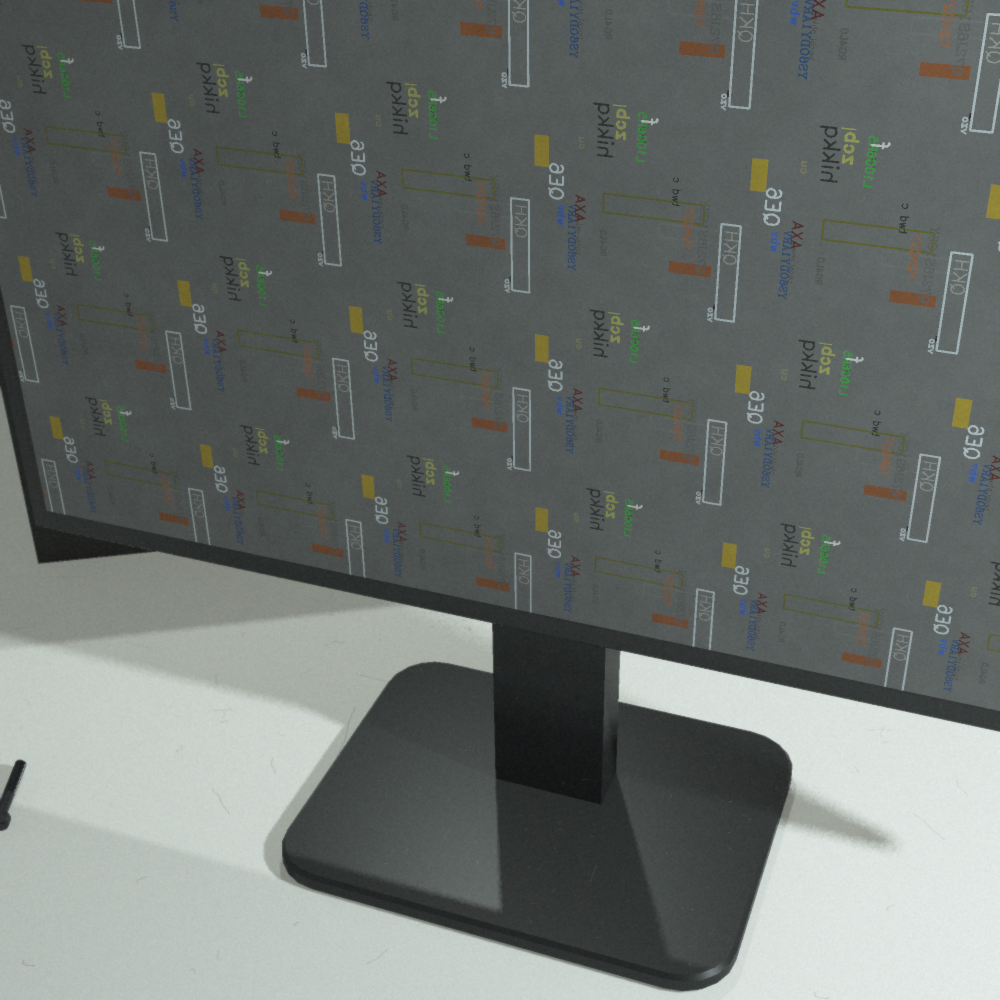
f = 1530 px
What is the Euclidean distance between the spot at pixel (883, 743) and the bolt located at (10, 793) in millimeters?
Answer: My estimate is 444 mm.
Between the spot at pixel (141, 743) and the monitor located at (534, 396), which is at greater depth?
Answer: the spot at pixel (141, 743)
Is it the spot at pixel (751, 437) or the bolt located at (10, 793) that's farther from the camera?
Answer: Farther: the bolt located at (10, 793)
